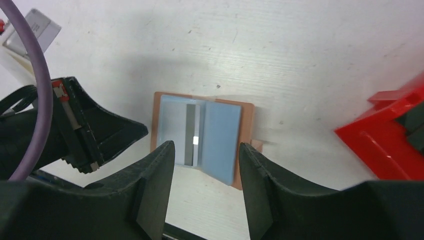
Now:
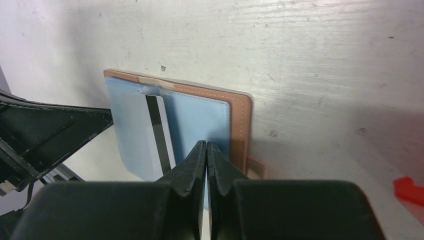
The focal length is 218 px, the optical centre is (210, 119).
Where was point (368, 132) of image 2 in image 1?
[321, 120]
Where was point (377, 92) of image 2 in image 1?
[324, 104]
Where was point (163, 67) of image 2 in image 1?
[218, 86]
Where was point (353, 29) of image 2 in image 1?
[317, 81]
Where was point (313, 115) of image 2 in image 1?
[300, 113]
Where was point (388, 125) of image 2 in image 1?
[327, 116]
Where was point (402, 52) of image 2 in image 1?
[331, 91]
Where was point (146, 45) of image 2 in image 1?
[209, 72]
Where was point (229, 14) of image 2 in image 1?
[267, 67]
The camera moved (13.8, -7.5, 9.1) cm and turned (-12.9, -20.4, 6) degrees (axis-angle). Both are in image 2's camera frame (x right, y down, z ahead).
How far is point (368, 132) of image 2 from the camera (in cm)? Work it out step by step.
Match in image 1: (321, 120)
Lens distortion: small
Corrected for the turn = (321, 120) rotated by (12.9, 20.4, -6) degrees = (451, 40)
Shift in y = 40 − 132 = -92 px
Pixels from centre = 40 − 119 = -79 px
Depth = (focal length × move down − pixels from centre × move ahead) ÷ shift = (218 × (-7.5) − (-79) × 9.1) ÷ (-92) = (-1635 − (-718.9)) ÷ (-92) = -916.1 ÷ (-92) = 10.0 cm
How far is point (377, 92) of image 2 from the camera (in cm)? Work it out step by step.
Match in image 1: (324, 104)
Lens distortion: small
Corrected for the turn = (324, 104) rotated by (12.9, 20.4, -6) degrees = (458, 16)
Shift in x = 458 − 377 = 81 px
Pixels from centre = 458 − 210 = 248 px
Depth = (focal length × move right − pixels from centre × move ahead) ÷ shift = (218 × 13.8 − 248 × 9.1) ÷ 81 = (3008.4 − 2256.8) ÷ 81 = 751.6 ÷ 81 = 9.3 cm
